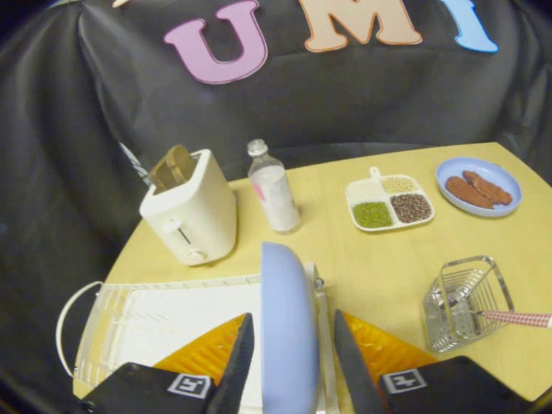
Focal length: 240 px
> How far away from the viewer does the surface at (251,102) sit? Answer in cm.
Its depth is about 67.6 cm.
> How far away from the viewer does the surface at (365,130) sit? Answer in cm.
Its depth is about 68.2 cm.
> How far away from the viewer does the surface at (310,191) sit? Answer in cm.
Its depth is about 56.1 cm.
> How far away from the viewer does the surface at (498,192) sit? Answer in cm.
Its depth is about 33.5 cm.
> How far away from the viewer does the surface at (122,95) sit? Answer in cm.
Its depth is about 64.4 cm.
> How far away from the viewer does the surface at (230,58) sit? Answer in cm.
Its depth is about 57.9 cm.
